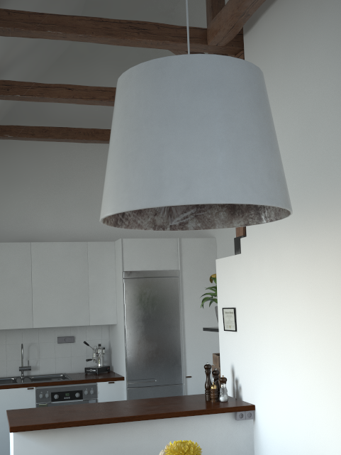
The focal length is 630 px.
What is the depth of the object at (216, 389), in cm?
467.3
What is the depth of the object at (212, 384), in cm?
475.9
